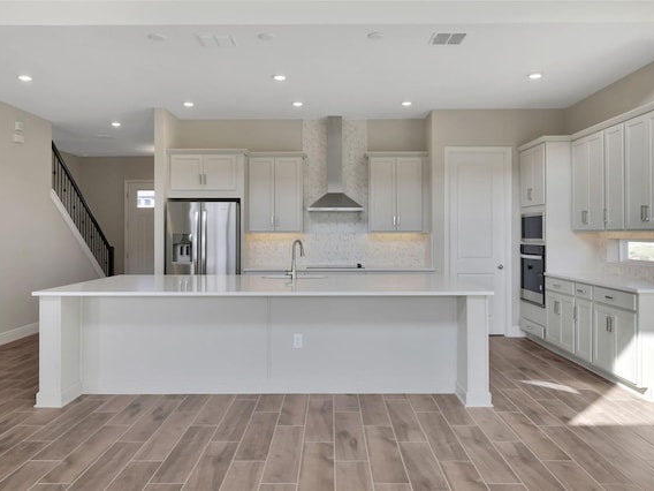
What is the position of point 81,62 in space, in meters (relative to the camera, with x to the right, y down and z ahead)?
(-2.24, -1.66, 3.99)

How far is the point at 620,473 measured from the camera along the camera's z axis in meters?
2.30

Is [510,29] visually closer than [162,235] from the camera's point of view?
Yes

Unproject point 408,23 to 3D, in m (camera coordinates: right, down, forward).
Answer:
(0.61, -1.67, 3.29)

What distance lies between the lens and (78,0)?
3.28 meters

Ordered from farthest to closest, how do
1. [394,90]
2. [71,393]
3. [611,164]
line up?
[394,90] → [611,164] → [71,393]

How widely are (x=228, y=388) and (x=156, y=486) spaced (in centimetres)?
131

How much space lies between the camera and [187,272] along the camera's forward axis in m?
5.50

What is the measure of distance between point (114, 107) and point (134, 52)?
1934 mm

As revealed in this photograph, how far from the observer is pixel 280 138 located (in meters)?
6.09

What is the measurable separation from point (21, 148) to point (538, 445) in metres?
6.36

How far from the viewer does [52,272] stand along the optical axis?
6092 mm

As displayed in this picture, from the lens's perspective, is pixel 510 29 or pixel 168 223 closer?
pixel 510 29

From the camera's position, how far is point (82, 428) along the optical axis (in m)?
2.86

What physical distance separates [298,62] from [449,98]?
2.01m

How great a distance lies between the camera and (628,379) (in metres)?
3.44

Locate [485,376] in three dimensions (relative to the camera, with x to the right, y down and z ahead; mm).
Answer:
(1170, 965, 3227)

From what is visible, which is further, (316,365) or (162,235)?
(162,235)

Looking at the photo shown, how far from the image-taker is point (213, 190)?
18.5ft

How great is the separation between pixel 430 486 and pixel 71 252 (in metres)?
6.29

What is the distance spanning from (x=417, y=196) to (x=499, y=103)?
58.2 inches

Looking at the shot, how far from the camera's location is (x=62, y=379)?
325cm

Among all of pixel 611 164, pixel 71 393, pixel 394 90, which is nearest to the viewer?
pixel 71 393
